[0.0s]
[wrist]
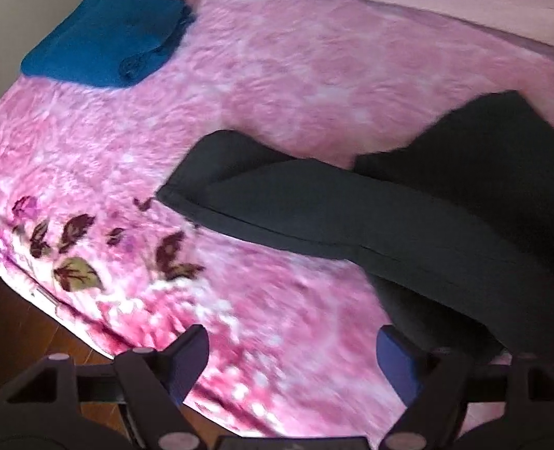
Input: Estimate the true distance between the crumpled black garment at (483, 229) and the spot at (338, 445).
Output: 12.9 inches
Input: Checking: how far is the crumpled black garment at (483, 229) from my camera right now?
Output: 12.9 inches
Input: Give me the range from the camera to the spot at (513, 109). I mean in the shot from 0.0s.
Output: 17.9 inches
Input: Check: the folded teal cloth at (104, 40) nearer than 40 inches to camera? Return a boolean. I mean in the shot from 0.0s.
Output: true
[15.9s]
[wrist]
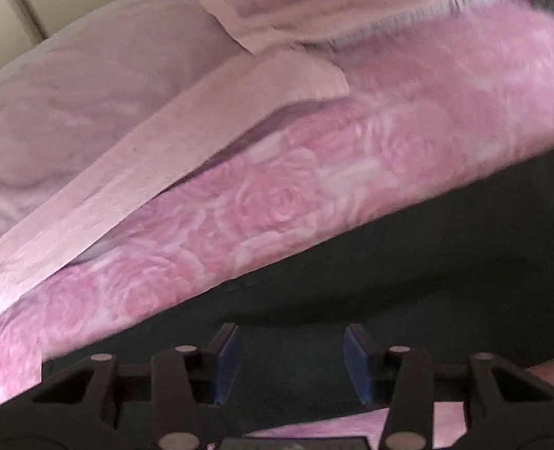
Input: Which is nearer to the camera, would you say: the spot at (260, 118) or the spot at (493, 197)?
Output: the spot at (493, 197)
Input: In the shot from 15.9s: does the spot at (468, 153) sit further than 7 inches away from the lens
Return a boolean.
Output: true
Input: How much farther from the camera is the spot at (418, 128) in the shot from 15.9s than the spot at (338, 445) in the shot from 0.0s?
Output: 17.2 inches
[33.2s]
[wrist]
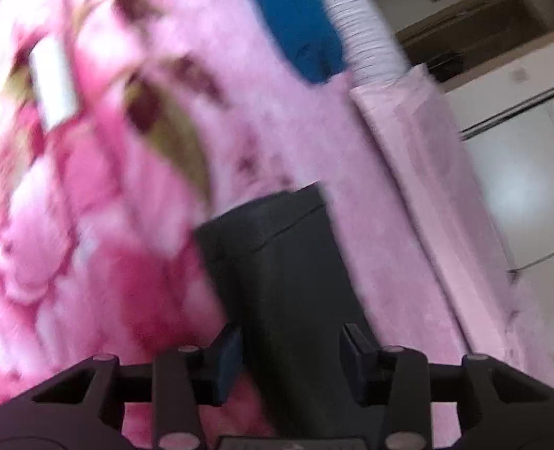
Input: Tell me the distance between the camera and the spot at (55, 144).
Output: 5.6 inches
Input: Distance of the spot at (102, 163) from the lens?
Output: 6.0 inches
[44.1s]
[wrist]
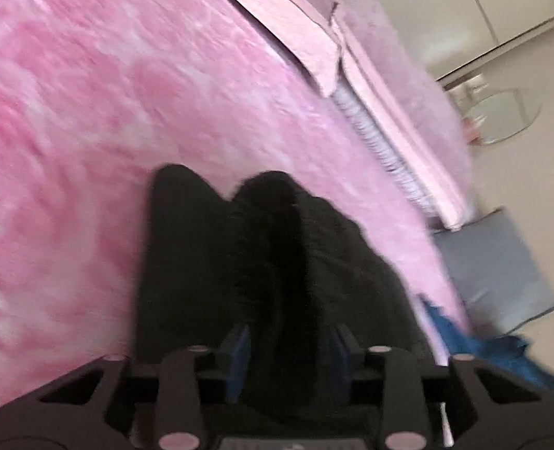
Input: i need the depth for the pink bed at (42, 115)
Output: 8.0 inches
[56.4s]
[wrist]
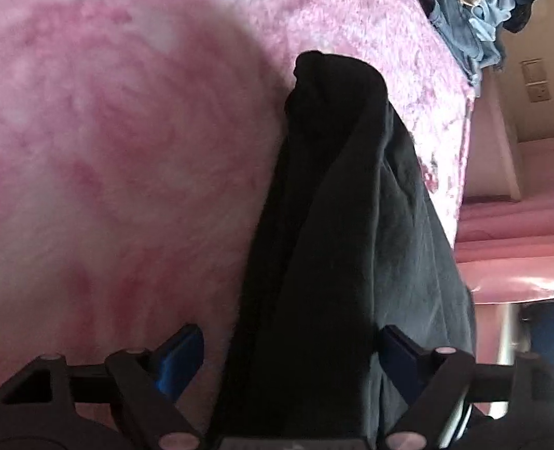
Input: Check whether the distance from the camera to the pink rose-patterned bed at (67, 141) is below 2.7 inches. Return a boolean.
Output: false
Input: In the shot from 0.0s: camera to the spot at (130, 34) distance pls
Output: 21.2 inches
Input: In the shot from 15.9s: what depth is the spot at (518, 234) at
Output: 13.6 inches
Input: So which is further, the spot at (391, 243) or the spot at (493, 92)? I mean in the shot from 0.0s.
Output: the spot at (493, 92)
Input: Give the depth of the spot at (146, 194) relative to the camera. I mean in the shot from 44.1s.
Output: 10.0 inches
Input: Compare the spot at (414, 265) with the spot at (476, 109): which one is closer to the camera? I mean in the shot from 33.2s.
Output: the spot at (414, 265)
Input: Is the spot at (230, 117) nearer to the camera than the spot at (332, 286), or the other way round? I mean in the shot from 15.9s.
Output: the spot at (332, 286)
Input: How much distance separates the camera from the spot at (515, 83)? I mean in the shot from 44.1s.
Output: 74.1 inches
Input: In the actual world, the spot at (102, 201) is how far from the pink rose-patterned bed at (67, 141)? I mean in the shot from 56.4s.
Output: 1.0 inches
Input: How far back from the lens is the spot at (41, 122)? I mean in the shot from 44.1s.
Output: 8.0 inches
